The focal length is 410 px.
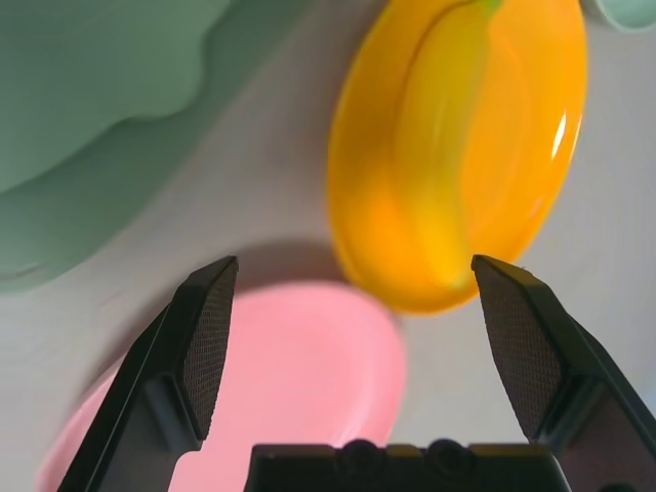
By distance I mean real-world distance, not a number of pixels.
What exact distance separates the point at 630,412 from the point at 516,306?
3.3 cm

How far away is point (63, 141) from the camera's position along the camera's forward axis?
0.426 ft

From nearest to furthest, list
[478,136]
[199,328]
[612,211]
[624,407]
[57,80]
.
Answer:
[624,407]
[199,328]
[57,80]
[478,136]
[612,211]

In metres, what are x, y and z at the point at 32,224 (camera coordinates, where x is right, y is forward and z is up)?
(-0.097, 0.134, 0.007)

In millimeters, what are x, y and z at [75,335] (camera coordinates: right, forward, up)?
(-96, 155, -35)

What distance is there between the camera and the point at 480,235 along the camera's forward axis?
9.45 inches

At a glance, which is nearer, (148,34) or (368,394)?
(148,34)

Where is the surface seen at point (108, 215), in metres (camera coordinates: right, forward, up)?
(-0.077, 0.144, 0.011)

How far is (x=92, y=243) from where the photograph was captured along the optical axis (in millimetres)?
145

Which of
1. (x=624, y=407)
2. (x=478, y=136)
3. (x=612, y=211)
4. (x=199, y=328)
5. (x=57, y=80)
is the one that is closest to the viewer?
(x=624, y=407)

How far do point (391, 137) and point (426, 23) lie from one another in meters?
0.05

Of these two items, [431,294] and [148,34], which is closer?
[148,34]

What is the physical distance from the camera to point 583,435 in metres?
0.08

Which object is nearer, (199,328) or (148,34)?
(199,328)

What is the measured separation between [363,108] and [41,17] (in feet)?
0.38

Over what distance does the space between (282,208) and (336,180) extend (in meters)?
0.03

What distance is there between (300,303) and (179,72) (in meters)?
0.11

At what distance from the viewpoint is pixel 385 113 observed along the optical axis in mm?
179

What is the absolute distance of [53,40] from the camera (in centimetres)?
12.0

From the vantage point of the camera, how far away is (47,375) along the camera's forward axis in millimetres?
155

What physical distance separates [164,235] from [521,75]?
19.6cm

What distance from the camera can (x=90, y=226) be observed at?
0.14 m

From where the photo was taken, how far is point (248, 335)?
187 mm
